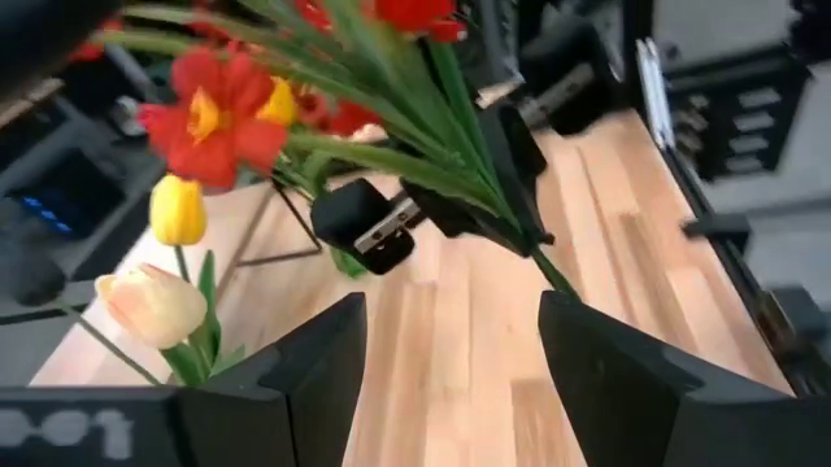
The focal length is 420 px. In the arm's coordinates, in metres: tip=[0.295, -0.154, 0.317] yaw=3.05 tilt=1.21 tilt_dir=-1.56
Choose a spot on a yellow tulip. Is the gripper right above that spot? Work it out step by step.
Yellow tulip: at (177, 206)
Going straight down, the gripper lands: below the image
Error right in the image ~ -0.175 m
Error up in the image ~ 0.139 m
Image right, in the arm's axes = (cos(yaw), sin(yaw)) = (cos(3.05), sin(3.05)) = (-0.996, 0.091)
Image up, in the arm's axes = (-sin(yaw), cos(yaw)) = (-0.091, -0.996)
Move = error right * image right + error up * image up = -0.175 * (-0.996, 0.091) + 0.139 * (-0.091, -0.996) = (0.162, -0.154) m
New position = tip + move = (0.295, -0.154) + (0.162, -0.154) = (0.457, -0.308) m
Distance to move = sqrt(0.162**2 + (-0.154)**2) = 0.224 m
Lined up (within 0.02 m)? 0.224 >= 0.02, so no
